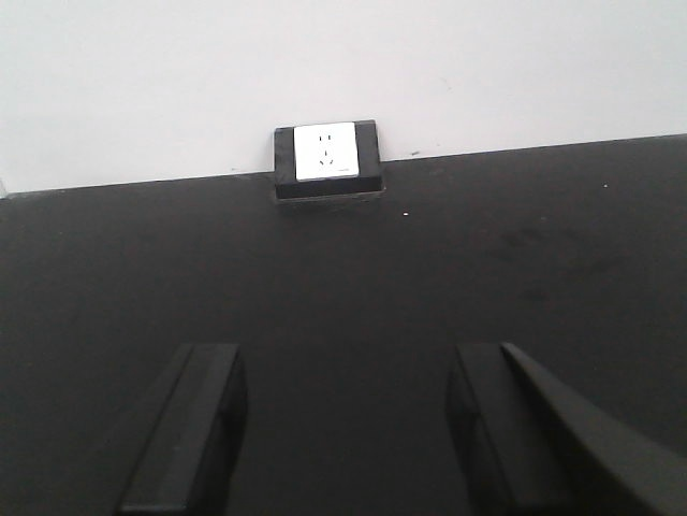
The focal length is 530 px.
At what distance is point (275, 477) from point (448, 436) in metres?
0.13

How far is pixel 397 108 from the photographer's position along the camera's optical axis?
29.35 inches

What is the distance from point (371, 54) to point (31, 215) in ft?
1.71

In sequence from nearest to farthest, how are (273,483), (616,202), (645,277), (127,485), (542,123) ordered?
(127,485), (273,483), (645,277), (616,202), (542,123)

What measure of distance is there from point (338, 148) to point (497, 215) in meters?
0.23

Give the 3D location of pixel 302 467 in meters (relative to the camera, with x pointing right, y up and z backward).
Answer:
(-0.031, -0.168, -0.397)

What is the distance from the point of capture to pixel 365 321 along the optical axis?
0.52m

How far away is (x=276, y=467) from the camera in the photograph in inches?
15.70

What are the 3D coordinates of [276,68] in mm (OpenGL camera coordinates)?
(-91, 233, -712)

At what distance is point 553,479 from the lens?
79 mm

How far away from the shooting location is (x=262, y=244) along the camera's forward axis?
64.1 centimetres

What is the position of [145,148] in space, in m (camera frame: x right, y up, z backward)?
(-0.289, 0.135, -0.775)

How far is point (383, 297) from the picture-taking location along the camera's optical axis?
0.54m

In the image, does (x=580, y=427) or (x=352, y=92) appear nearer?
(x=580, y=427)

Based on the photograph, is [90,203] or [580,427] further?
[90,203]

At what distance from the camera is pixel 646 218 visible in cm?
61.3

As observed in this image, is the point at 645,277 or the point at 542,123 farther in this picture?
the point at 542,123

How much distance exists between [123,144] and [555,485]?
79.6 centimetres

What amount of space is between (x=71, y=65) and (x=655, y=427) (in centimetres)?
76.3

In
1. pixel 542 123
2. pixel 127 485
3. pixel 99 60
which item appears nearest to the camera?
pixel 127 485

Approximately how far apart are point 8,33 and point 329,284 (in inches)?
20.85

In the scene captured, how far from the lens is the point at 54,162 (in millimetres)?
785

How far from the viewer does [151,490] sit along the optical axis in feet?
0.24
